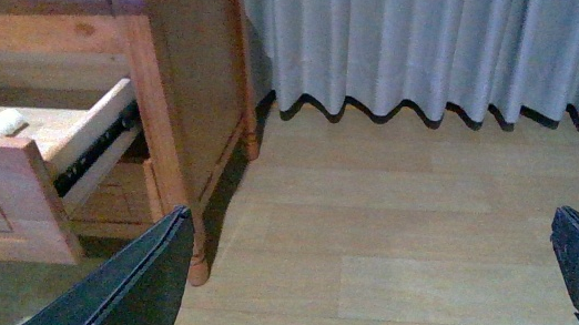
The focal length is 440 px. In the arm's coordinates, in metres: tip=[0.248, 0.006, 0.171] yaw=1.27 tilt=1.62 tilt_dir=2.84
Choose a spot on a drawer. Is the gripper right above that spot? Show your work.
Drawer: pixel (39, 173)
Spot straight below the gripper: below the picture
Gap right in the picture ≈ -0.262 m
Gap up in the picture ≈ 0.229 m
Picture right, in the arm's axes = (cos(yaw), sin(yaw)) = (cos(1.27), sin(1.27)) = (0.296, 0.955)
Picture up, in the arm's axes = (-sin(yaw), cos(yaw)) = (-0.955, 0.296)
Move = gap right × picture right + gap up × picture up = -0.262 × (0.296, 0.955) + 0.229 × (-0.955, 0.296) = (-0.296, -0.182) m
New position = tip + move = (0.248, 0.006) + (-0.296, -0.182) = (-0.048, -0.176) m
Distance to move = √((-0.296)² + (-0.182)²) = 0.347 m
Lined up (within 0.02 m)? 0.347 ≥ 0.02, so no
